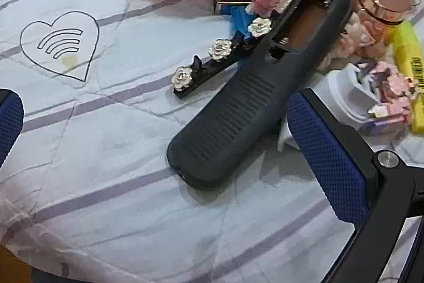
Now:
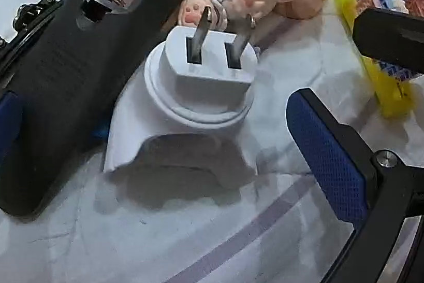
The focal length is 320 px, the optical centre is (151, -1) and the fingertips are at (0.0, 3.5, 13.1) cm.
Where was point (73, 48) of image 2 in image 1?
[262, 76]
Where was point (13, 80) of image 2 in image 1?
[217, 95]
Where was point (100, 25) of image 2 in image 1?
[281, 61]
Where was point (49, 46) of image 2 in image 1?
[245, 74]
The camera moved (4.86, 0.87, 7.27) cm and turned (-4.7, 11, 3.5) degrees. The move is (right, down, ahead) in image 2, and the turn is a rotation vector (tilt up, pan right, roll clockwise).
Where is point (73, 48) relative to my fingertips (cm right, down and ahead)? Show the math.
Match in image 1: (262, 76)
Lens distortion: too large to triangulate
Depth by eye ≈ 11.1 cm
Right of the camera = (x - centre x) · depth / focal length = (73 - 151) · 11.1 / 320 = -2.7 cm
Down from the camera = (y - centre y) · depth / focal length = (48 - (-1)) · 11.1 / 320 = 1.7 cm
Offset = (right, down, depth) - fingertips = (-2.7, 1.7, 11.1) - (0.0, 3.5, 13.1) = (-2.7, -1.8, -2.0) cm
Between the fingers? no
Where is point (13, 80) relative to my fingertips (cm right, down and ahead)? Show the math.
Match in image 1: (217, 95)
Lens distortion: too large to triangulate
Depth by eye ≈ 11.3 cm
Right of the camera ≈ -5.3 cm
Down from the camera ≈ 3.1 cm
Offset = (right, down, depth) - fingertips = (-5.3, 3.1, 11.3) - (0.0, 3.5, 13.1) = (-5.3, -0.4, -1.8) cm
Between the fingers? no
